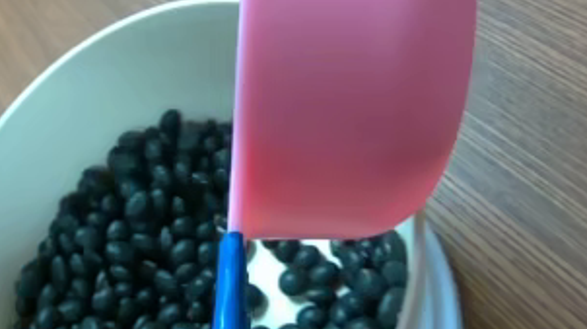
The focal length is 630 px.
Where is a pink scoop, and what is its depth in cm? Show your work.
Position in the image: (358, 14)
Endpoints: (241, 27), (472, 40)
Size in the image = √((472 − 241)² + (40 − 27)²) = 231 px
Real size ≈ 3.6 cm
Distance from the camera = focal length × real size / size in the image = 630 × 3.6 / 231 = 9.8 cm
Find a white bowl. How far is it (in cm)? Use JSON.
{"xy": [154, 67], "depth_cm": 22.8}
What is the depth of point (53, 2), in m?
0.445
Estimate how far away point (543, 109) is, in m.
0.246
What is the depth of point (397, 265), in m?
0.189
